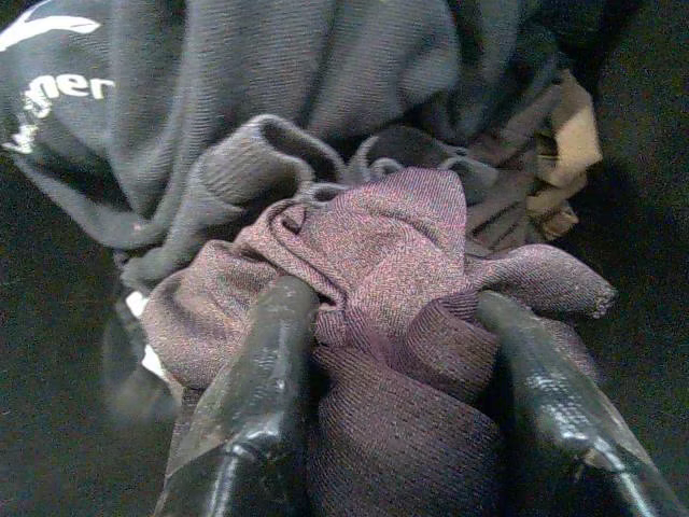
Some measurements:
I want to know how far the grey sweatshirt at (x=248, y=97) is from the camera.
Answer:
Looks like 10.9 centimetres.
Check whether the distance from the camera to the maroon knitted garment at (x=392, y=259) is below 20 centimetres.
Answer:
yes
Figure out whether the point at (x=516, y=177) or the point at (x=220, y=379) is nearer the camera.
Answer:
The point at (x=220, y=379) is closer.
What's the range from the camera to the point at (x=526, y=402)?
Answer:
It's 6.3 centimetres away.
what depth is the point at (x=393, y=36) at
Answer:
Depth: 11.5 centimetres.
Is the point at (x=123, y=167) more distant from the camera than 30 centimetres?
Answer:
no
